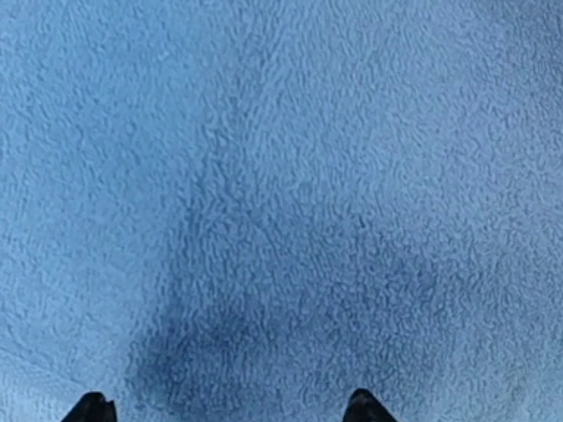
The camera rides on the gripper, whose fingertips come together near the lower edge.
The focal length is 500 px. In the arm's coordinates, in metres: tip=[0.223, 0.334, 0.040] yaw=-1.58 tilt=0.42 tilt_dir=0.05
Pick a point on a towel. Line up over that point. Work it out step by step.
Towel: at (219, 130)
Spot straight below the gripper: (229, 371)
Error right in the picture: about -0.002 m
Error up in the picture: about 0.059 m
Picture right, in the arm's axes = (cos(yaw), sin(yaw)) = (cos(-1.58), sin(-1.58)) = (-0.009, -1.000)
Picture up, in the arm's axes = (-sin(yaw), cos(yaw)) = (1.000, -0.009)
Move = error right * picture right + error up * picture up = -0.002 * (-0.009, -1.000) + 0.059 * (1.000, -0.009) = (0.059, 0.001) m
Target = tip + move = (0.223, 0.334) + (0.059, 0.001) = (0.282, 0.335) m
Distance to move = sqrt(0.059^2 + 0.001^2) = 0.059 m
Lined up before the move (within 0.02 m)? 0.059 >= 0.02, so no
